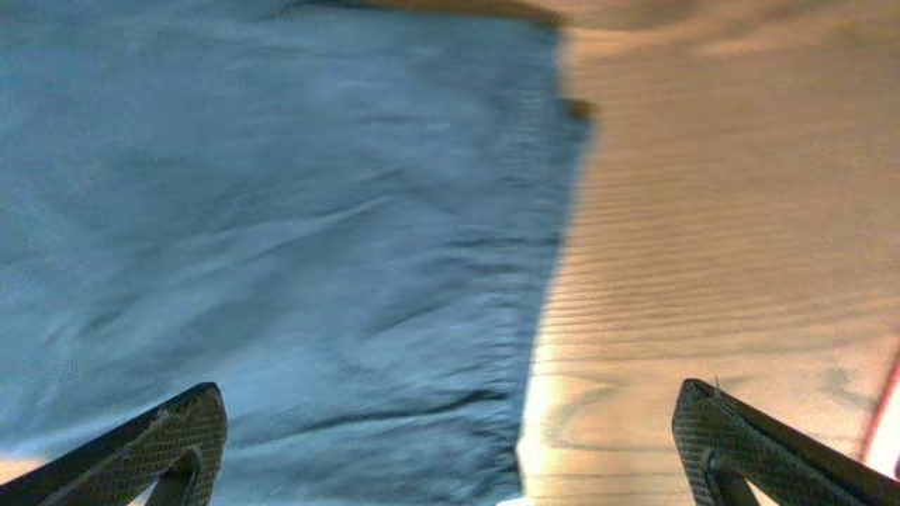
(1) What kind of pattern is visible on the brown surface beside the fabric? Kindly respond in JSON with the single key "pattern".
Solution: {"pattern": "wood grain"}
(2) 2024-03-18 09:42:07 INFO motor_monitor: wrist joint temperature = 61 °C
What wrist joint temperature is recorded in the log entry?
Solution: The recorded wrist joint temperature is 61 °C.
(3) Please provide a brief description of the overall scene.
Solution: A wrinkled blue cloth lies on a brown wooden surface, covering much of the left side of the view. Two dark gripper fingers extend into the lower corners, and a small part of a red and white item is visible at the right edge.
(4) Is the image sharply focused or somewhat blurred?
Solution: The image is somewhat blurred, with little fine detail visible.
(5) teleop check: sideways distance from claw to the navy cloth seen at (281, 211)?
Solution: The lateral shift required before the jaws line up with the navy cloth seen at (281, 211) is 8.4 cm to the left.
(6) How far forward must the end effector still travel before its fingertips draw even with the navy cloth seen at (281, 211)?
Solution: The along-axis distance from the fingertips to the navy cloth seen at (281, 211) works out to 14.6 cm.
